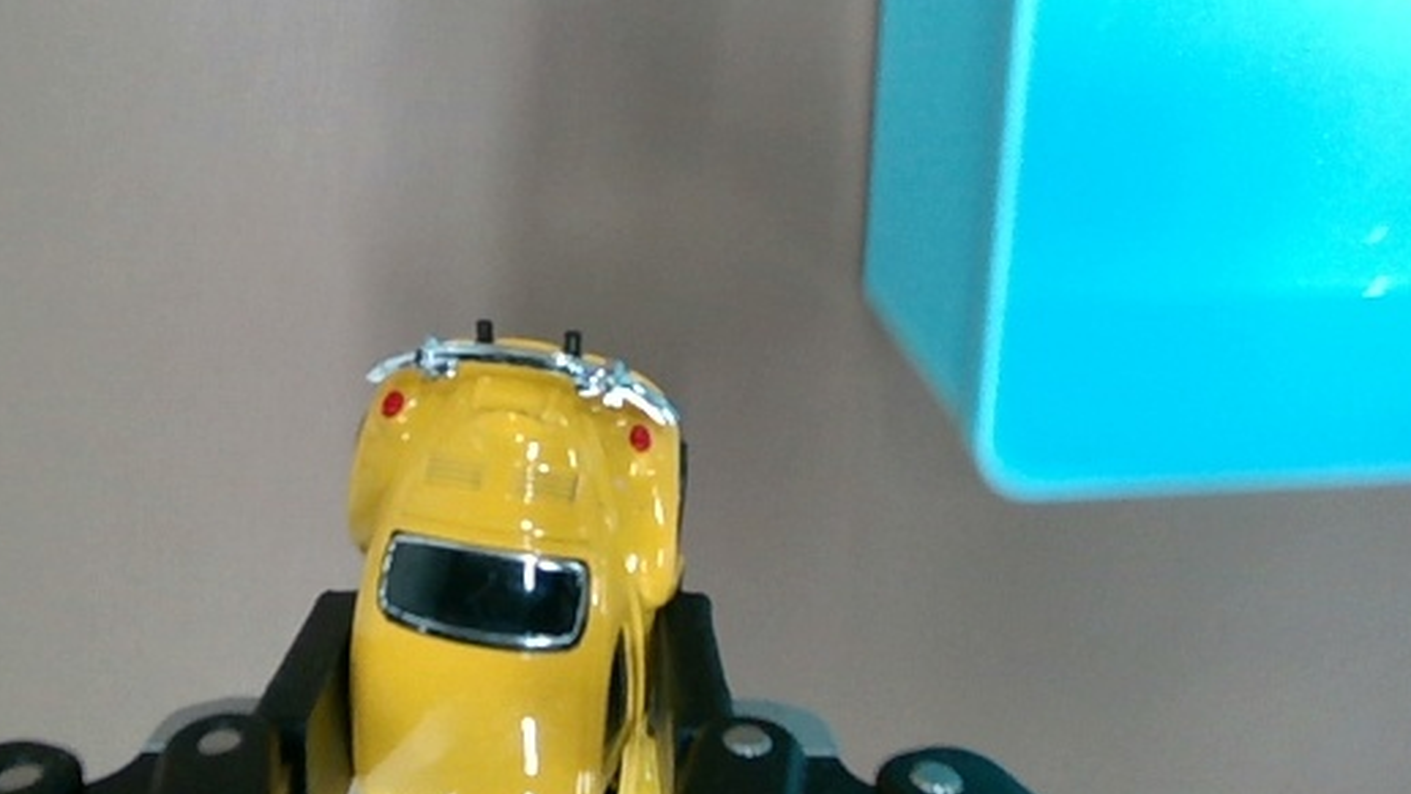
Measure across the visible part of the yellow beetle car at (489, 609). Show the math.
Actual size ≈ 3.9 cm
Opposite edges: (358, 606), (656, 613)
Apparent size = √((656 − 358)² + (613 − 606)²) = 298 px
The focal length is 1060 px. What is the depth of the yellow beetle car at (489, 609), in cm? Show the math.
Distance from the camera = focal length × actual size ÷ apparent size = 1060 × 3.9 ÷ 298 = 13.9 cm
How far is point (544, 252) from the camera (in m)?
0.299
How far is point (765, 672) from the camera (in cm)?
33.6
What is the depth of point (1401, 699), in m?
0.357
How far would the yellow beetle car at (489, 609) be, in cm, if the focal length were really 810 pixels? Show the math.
Distance from the camera = focal length × actual size ÷ apparent size = 810 × 3.9 ÷ 298 = 10.6 cm
